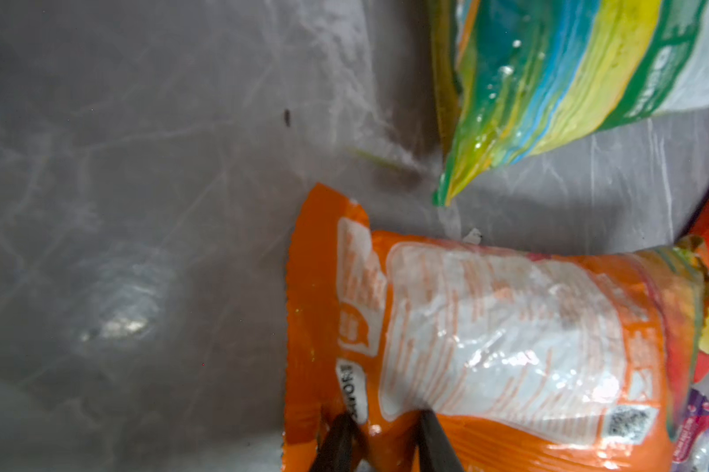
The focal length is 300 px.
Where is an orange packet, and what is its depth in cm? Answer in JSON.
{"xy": [545, 349], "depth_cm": 8.0}
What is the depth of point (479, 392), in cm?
7.8
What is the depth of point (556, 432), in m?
0.09
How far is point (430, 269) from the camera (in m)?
0.08
